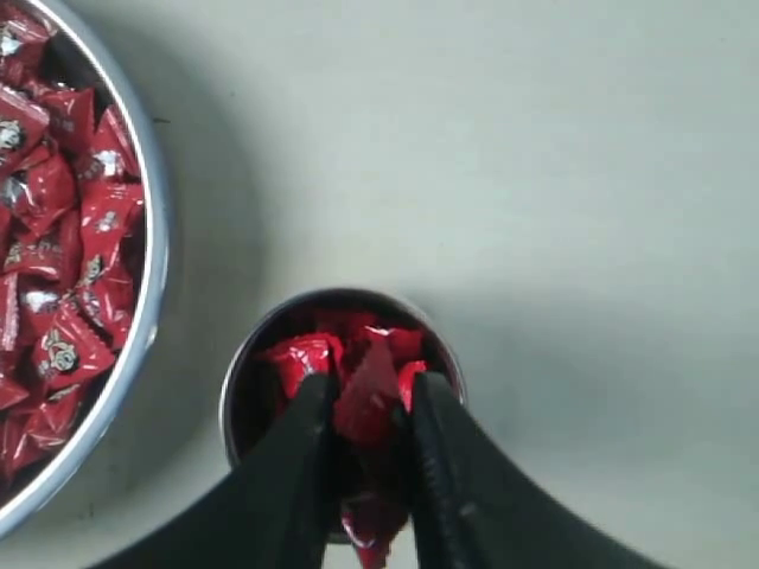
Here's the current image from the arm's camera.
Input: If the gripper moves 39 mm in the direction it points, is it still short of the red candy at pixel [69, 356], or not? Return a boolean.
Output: True
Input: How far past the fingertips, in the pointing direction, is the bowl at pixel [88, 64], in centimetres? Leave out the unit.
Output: 12.6
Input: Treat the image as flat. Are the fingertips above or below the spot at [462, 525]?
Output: Above
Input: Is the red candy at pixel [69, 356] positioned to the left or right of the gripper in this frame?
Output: left
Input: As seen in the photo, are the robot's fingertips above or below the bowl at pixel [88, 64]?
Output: Below
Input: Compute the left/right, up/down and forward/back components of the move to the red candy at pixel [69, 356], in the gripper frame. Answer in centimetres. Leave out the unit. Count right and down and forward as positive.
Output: (-10.9, 3.4, 8.6)
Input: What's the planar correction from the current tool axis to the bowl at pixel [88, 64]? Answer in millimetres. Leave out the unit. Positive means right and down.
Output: (-103, -64)
